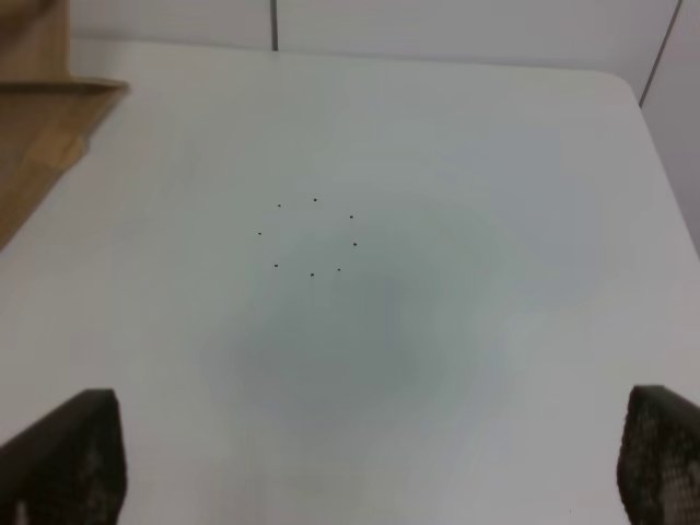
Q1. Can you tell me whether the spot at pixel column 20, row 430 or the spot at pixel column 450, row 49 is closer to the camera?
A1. The spot at pixel column 20, row 430

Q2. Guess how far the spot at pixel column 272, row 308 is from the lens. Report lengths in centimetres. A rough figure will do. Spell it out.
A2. Forty-eight centimetres

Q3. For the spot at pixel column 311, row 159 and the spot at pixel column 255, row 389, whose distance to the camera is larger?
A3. The spot at pixel column 311, row 159

